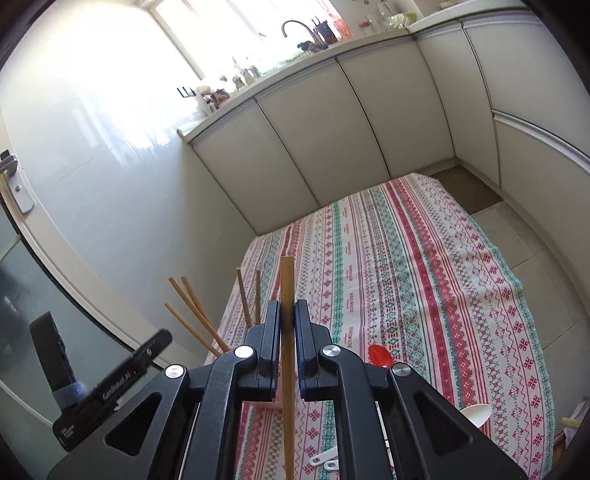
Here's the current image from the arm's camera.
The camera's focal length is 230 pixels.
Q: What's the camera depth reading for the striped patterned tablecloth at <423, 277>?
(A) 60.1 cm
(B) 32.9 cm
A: (B) 32.9 cm
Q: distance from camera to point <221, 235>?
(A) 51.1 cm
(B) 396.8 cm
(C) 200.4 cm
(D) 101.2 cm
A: (D) 101.2 cm
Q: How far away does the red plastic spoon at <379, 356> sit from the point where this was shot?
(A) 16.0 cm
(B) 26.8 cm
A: (B) 26.8 cm
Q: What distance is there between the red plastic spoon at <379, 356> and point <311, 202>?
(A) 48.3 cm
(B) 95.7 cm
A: (B) 95.7 cm
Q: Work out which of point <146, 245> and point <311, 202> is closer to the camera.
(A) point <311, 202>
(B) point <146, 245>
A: (B) point <146, 245>
